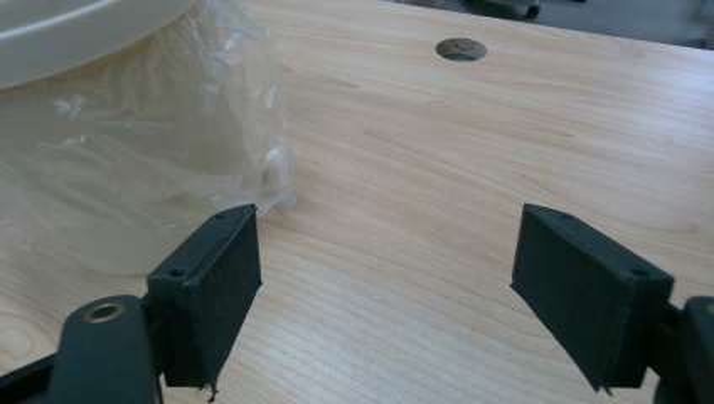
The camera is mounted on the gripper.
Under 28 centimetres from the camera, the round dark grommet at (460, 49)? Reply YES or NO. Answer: NO
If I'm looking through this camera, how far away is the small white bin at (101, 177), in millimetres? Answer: 152 millimetres
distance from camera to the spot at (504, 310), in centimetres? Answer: 18.4 centimetres
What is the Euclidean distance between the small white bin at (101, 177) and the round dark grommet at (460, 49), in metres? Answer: 0.326 metres
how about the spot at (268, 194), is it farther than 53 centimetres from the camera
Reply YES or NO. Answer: NO
